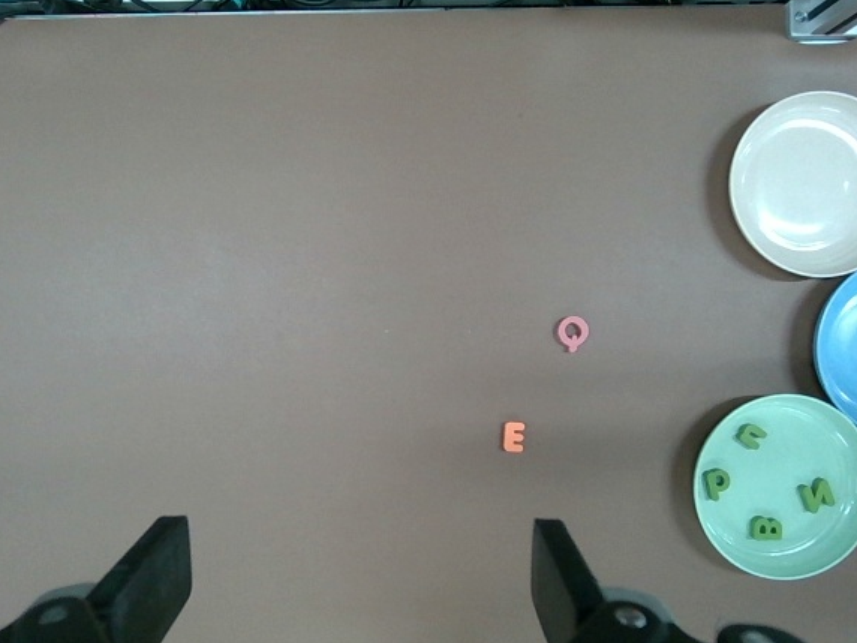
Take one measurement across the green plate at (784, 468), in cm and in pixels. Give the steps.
Actual span ~ 19.8 cm
Edges: (782, 394), (782, 579)
Span in the image = 579 - 394 = 185 px
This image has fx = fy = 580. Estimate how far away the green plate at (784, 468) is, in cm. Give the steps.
Depth = focal length * actual span / span in the image = 580 * 19.8 / 185 = 62.1 cm
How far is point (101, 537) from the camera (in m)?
0.627
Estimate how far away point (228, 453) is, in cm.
63.0
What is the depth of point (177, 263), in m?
0.628
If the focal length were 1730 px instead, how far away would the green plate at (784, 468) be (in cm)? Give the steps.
Depth = focal length * actual span / span in the image = 1730 * 19.8 / 185 = 185.2 cm
